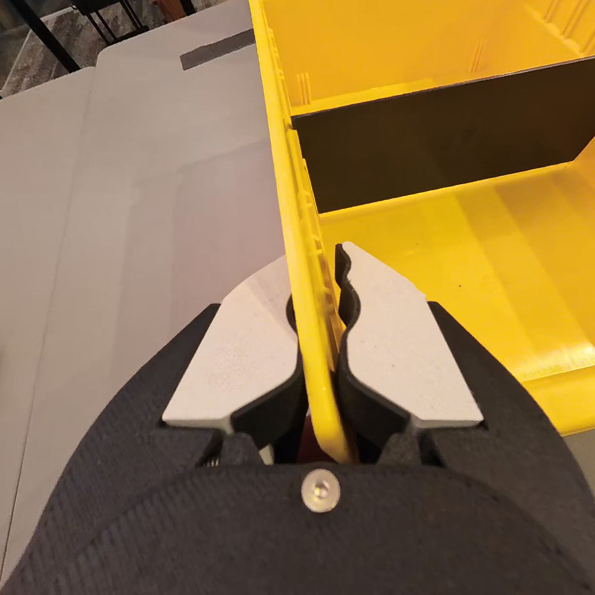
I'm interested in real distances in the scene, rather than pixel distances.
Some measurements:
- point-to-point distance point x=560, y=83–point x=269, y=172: 0.221 m.
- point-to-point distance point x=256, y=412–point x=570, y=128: 0.234 m.
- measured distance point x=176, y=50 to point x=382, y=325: 0.569 m.
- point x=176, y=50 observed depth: 0.457 m.
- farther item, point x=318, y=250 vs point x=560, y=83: Point x=560, y=83.
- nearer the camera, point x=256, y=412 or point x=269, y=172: Point x=256, y=412.
